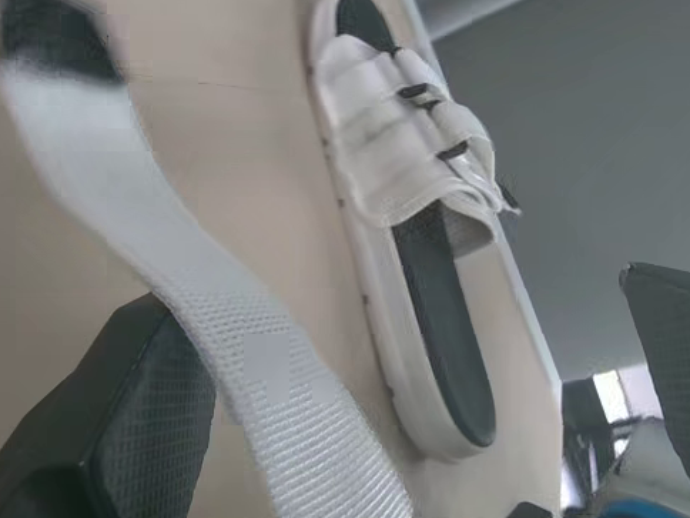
Roughly how far is the spot at (358,465) from the spot at (214,323) in the actual scene?
Answer:
~2.8cm.
What is the depth value of the spot at (337,67)?
Answer:
~29.5cm.
what is distance of the spot at (278,104) to the camera
Answer:
~28.5cm.
How far is the spot at (411,144) beyond the spot at (358,465) as seen from the camera?
Answer:
~19.1cm.
Tell me the distance from the camera to the spot at (516,328).
Answer:
~59.1cm.
How far away from the viewer does the spot at (297,366) sit?
Answer:
~8.3cm.
How far from the camera would you say the spot at (214,323) is?
Answer:
~7.8cm.
